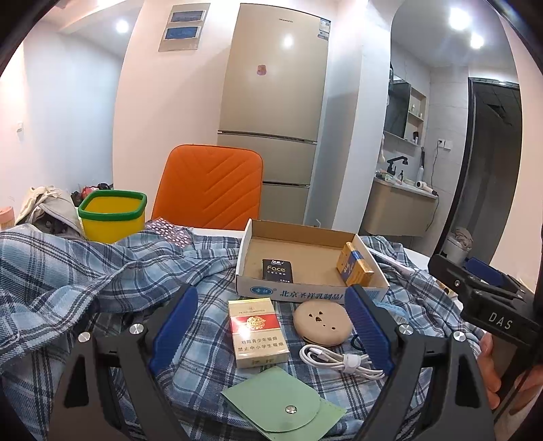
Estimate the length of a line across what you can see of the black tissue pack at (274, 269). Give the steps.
Actual size: about 4.8 cm
Opposite edges: (262, 269), (292, 271)
Size in pixels = sqrt((292 - 262)^2 + (271 - 269)^2) = 30 px
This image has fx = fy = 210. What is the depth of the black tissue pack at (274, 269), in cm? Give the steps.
Depth = focal length * actual size / size in pixels = 210 * 4.8 / 30 = 33.6 cm
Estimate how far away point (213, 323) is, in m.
0.231
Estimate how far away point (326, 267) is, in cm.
38.5
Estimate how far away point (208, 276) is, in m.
0.325
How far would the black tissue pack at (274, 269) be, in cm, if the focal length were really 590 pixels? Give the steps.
Depth = focal length * actual size / size in pixels = 590 * 4.8 / 30 = 94.4 cm
